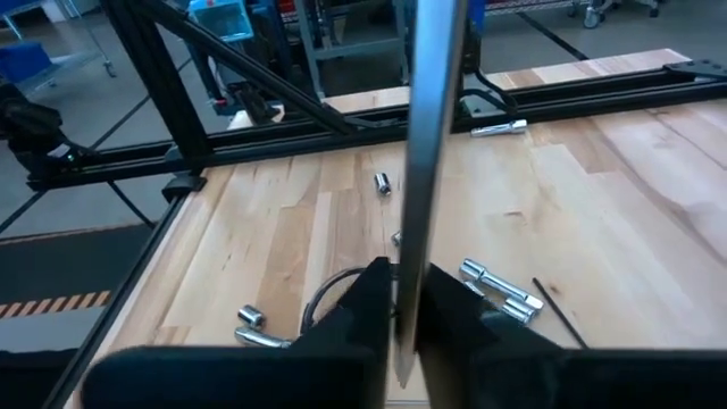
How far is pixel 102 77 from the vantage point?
378.7 centimetres

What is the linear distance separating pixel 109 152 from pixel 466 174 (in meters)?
0.551

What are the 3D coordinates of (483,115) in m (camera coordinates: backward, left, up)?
(-0.497, -0.160, 0.123)

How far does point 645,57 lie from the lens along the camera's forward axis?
1.936 feet

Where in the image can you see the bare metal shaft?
(432, 125)

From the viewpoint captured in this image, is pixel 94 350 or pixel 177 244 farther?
pixel 177 244

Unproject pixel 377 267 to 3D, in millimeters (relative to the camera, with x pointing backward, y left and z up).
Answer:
(-97, -3, -16)

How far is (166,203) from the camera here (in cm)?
51.8

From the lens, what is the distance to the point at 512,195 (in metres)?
0.395

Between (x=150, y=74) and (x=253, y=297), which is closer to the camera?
(x=253, y=297)

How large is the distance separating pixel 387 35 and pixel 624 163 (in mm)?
2297

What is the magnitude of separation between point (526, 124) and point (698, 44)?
285.9 cm

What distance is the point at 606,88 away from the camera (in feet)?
1.693

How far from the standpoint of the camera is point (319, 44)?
8.122ft

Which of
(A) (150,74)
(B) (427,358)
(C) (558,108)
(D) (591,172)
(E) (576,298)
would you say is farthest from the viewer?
(C) (558,108)

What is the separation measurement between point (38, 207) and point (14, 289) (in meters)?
0.695

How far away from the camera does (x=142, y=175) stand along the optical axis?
1.790 feet

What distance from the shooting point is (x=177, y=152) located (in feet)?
1.742
